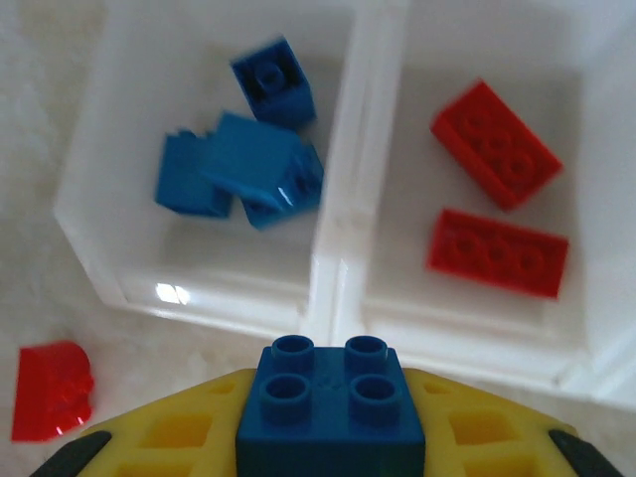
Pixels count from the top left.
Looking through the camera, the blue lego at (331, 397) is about 7.3cm away.
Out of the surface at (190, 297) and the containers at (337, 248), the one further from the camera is the surface at (190, 297).
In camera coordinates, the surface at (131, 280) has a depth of 18.8cm.
